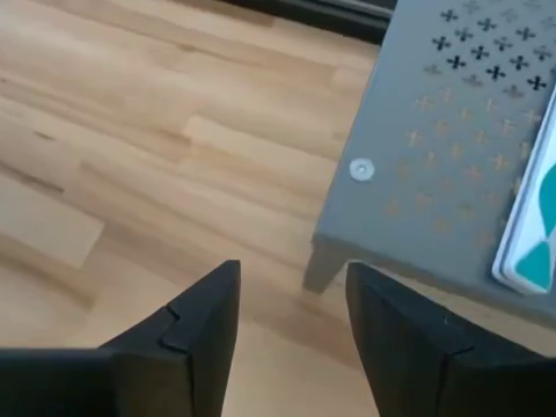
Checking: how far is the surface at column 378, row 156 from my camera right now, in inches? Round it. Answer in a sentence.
In this image, the depth of the surface at column 378, row 156 is roughly 6 inches.
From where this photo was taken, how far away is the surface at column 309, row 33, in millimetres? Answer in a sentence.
The distance between the lens and the surface at column 309, row 33 is 364 millimetres.
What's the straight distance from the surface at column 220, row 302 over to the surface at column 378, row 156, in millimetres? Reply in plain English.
Straight-line distance, the surface at column 220, row 302 to the surface at column 378, row 156: 96 millimetres.
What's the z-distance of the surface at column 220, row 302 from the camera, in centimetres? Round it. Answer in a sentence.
The camera is separated from the surface at column 220, row 302 by 8 centimetres.
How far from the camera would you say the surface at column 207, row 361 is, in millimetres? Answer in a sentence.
Relative to the camera, the surface at column 207, row 361 sits at a depth of 69 millimetres.
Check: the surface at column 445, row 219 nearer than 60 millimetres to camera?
no
